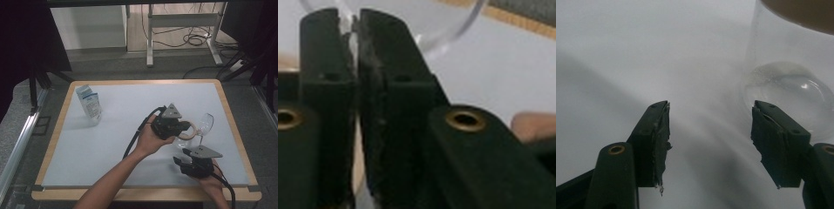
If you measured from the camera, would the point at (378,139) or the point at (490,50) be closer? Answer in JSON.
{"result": "point at (378,139)"}

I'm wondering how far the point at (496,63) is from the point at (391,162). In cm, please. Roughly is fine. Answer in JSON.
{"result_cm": 26}

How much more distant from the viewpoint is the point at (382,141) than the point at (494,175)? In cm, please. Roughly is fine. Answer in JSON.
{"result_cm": 2}

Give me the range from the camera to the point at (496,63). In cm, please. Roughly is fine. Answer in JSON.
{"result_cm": 34}

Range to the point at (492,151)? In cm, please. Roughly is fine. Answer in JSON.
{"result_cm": 7}

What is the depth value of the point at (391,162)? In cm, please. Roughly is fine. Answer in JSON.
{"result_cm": 9}

